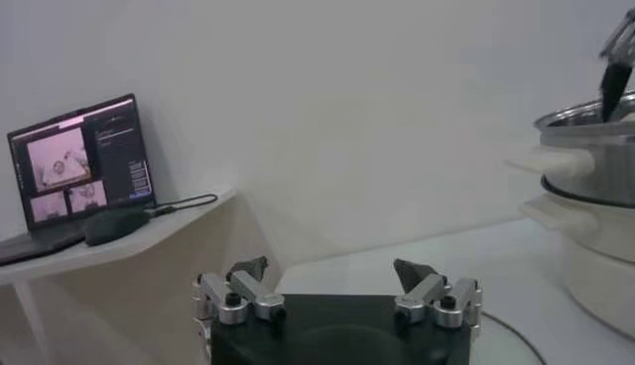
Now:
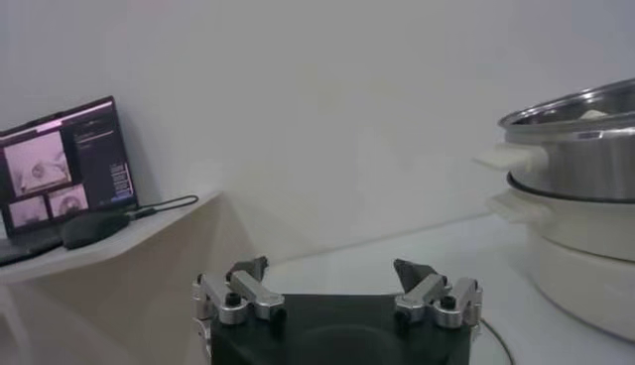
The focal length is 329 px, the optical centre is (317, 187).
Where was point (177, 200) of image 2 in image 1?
[195, 199]
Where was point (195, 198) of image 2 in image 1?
[214, 197]
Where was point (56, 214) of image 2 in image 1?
[75, 210]
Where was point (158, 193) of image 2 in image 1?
[176, 191]
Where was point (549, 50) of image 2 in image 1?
[580, 51]
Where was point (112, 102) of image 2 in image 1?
[133, 100]
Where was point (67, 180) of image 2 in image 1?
[88, 176]
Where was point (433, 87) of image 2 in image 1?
[457, 89]
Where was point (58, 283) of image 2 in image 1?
[75, 278]
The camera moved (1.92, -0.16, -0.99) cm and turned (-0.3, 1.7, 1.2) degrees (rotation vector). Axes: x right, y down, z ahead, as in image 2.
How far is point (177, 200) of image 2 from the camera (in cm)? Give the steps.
Match in image 1: (195, 199)
Lens distortion: small
Without the rotation = (195, 199) rotated by (0.3, -1.7, -1.2) degrees = (184, 200)
Parallax in x = 184 - 177 = 7 px, too small to triangulate
Depth ≈ 60.9 cm
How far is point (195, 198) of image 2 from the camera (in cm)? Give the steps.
Match in image 1: (214, 197)
Lens distortion: small
Without the rotation = (214, 197) rotated by (0.3, -1.7, -1.2) degrees = (203, 198)
Parallax in x = 203 - 195 = 8 px, too small to triangulate
Depth ≈ 58.5 cm
